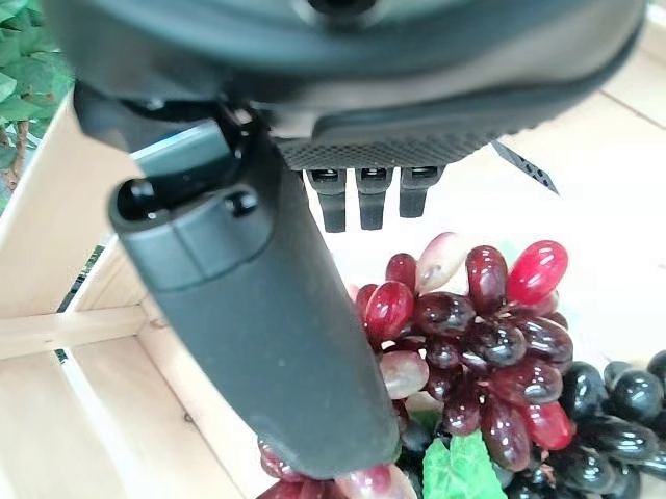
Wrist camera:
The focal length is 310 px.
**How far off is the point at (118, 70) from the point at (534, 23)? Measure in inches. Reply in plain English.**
The real-world distance between the point at (534, 23) and the point at (118, 70) is approximately 2.2 inches.

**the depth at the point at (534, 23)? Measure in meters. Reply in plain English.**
From where the picture was taken, the point at (534, 23) is about 0.039 meters away.

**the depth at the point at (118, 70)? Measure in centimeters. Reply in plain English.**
The distance from the camera to the point at (118, 70) is 4.5 centimeters.

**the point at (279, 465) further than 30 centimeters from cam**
No

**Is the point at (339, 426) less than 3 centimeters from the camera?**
No

